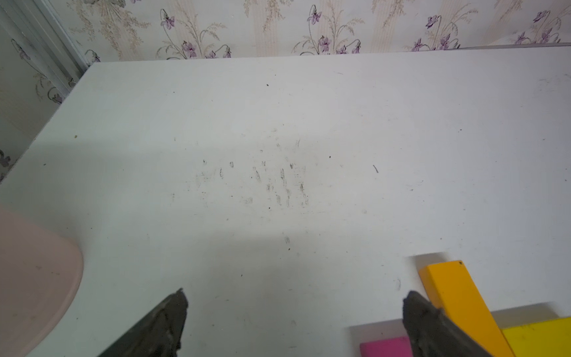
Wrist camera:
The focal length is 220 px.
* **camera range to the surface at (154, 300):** 0.17 metres
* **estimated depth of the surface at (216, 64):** 0.37 metres
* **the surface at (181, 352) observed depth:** 0.15 metres
